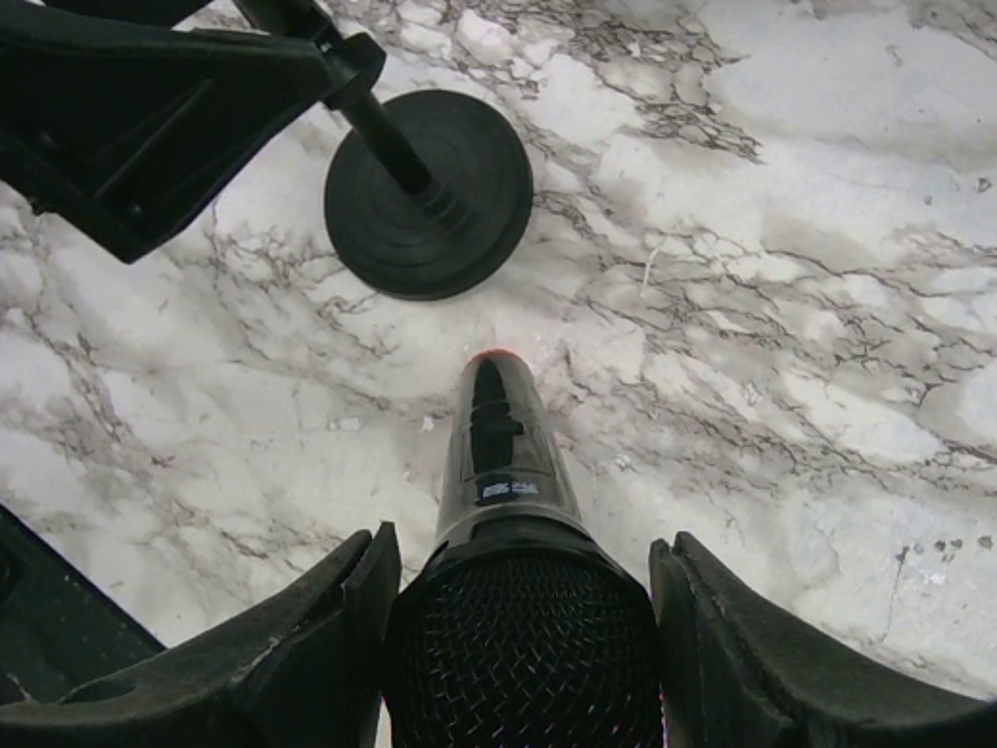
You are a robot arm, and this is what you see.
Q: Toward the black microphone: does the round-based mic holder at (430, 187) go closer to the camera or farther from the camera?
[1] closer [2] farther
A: 1
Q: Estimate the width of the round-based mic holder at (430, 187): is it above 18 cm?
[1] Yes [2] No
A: 2
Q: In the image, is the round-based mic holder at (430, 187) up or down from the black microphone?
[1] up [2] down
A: 1
